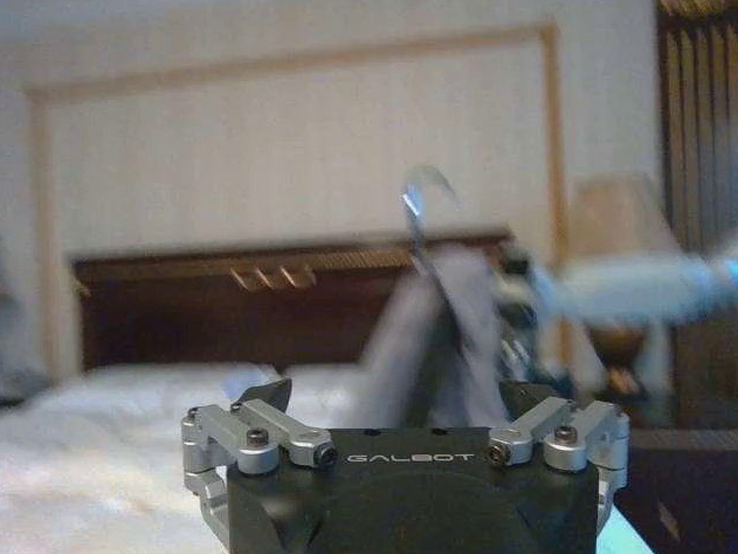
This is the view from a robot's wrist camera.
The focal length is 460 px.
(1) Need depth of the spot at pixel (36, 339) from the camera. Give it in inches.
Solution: 93.9 inches
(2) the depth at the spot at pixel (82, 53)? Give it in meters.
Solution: 2.329 meters
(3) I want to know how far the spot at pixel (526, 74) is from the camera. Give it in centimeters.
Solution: 198.2 centimeters
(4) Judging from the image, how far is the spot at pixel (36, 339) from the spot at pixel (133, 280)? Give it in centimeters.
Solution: 72.8 centimeters
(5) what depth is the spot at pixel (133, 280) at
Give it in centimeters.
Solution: 216.8 centimeters
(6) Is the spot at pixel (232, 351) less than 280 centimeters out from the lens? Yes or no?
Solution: Yes
